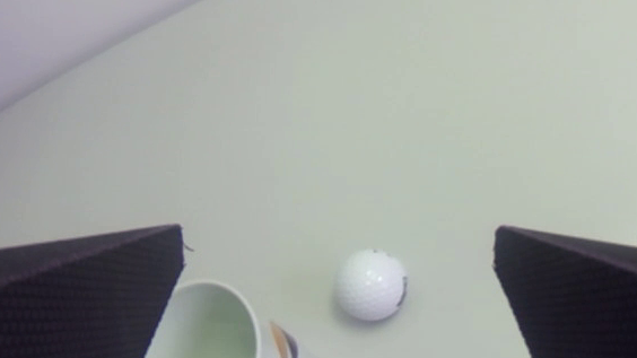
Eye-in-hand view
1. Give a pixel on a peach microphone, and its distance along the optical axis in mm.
Not visible.
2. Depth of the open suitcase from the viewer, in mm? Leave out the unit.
Not in this picture.
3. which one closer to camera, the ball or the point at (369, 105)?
ball
